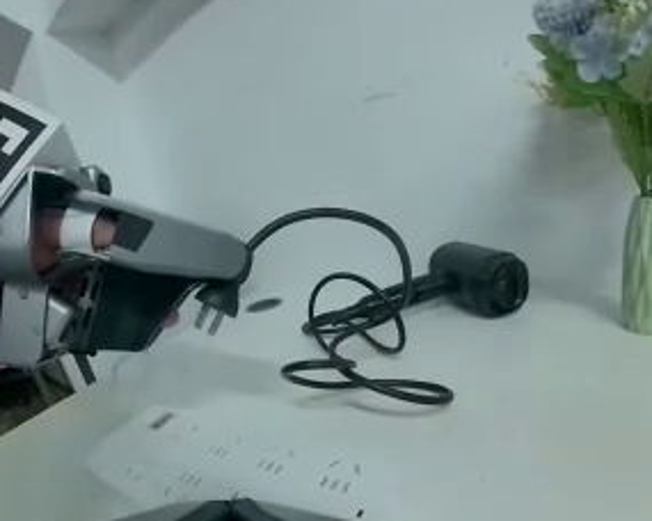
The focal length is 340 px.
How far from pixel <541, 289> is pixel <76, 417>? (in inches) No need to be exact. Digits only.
25
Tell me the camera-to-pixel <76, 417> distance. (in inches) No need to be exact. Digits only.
12
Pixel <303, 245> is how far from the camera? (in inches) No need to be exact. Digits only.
26
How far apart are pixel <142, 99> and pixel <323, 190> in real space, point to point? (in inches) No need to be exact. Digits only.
21
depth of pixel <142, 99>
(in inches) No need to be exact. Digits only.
30
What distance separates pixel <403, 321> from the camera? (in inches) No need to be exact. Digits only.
17
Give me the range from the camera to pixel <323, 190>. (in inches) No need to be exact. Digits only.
24
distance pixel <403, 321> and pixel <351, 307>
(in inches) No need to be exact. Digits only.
3
